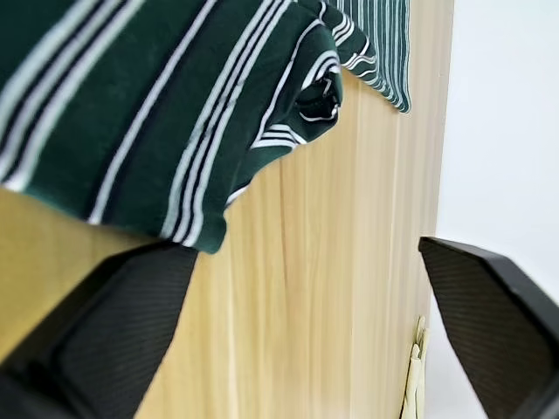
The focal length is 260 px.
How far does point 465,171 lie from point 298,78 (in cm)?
63.8

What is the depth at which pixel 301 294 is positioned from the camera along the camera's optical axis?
0.174 meters

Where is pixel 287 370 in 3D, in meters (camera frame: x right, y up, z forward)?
(0.004, -0.095, 0.171)

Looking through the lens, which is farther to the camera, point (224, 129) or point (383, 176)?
point (383, 176)

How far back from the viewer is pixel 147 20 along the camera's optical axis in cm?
7.0

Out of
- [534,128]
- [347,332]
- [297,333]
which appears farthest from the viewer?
[534,128]

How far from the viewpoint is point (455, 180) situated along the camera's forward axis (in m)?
0.617

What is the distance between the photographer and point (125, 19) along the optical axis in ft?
0.217

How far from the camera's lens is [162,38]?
0.240ft

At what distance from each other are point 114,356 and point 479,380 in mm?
91

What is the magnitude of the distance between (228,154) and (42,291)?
0.065 metres

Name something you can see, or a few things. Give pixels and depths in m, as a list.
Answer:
- sleeve hem [201, 149]: 0.088 m

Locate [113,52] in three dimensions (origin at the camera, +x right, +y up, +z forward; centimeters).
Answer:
(-4.2, 4.2, 6.5)

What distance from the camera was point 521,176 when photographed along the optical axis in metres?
0.551

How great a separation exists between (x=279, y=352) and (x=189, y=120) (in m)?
0.137

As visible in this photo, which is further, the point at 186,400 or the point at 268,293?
the point at 268,293

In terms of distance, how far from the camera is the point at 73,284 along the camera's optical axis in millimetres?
70

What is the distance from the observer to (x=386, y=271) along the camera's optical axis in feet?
1.120
